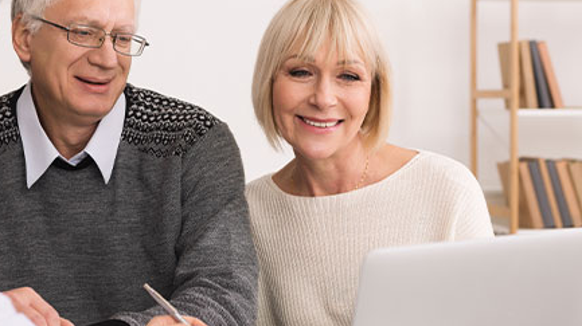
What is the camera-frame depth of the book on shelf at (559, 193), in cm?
380.1
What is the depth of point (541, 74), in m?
3.805
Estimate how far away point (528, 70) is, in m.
3.795
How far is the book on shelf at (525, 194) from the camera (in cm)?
379.7
